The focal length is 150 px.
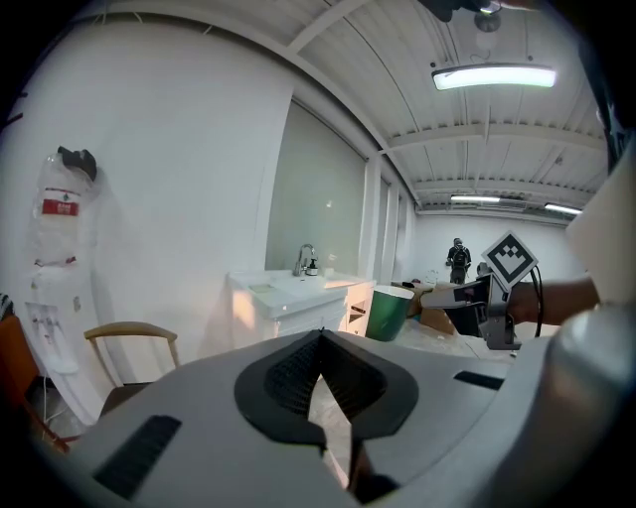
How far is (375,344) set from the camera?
0.084 m

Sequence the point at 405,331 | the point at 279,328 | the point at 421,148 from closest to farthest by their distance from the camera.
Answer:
1. the point at 279,328
2. the point at 405,331
3. the point at 421,148

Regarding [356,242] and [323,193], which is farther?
[356,242]

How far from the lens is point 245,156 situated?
2.782 ft

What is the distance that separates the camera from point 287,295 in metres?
0.706

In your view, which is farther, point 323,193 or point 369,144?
point 369,144

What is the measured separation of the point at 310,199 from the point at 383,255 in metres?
2.147

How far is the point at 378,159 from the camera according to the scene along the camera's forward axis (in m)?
2.244

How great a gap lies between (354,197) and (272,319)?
201.1 cm

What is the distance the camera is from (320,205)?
159.2 cm

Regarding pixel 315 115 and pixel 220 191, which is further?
pixel 315 115

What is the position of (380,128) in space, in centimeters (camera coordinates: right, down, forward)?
(98.0, -199.3, 187.1)

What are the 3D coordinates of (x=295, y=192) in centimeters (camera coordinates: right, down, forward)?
(-21.2, -56.9, 133.8)

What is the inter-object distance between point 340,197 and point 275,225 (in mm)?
1008

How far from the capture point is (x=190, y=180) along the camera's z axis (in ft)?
2.106

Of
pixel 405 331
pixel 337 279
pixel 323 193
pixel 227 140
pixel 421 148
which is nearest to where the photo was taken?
pixel 227 140

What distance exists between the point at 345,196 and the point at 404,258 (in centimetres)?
264.3

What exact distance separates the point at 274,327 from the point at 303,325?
0.546ft

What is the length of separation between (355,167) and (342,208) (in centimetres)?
80.7

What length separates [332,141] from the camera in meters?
1.673

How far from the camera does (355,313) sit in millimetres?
1274

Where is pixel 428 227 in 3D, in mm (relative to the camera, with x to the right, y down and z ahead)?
(3551, -834, 4156)

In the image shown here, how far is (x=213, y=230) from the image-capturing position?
2.530 feet
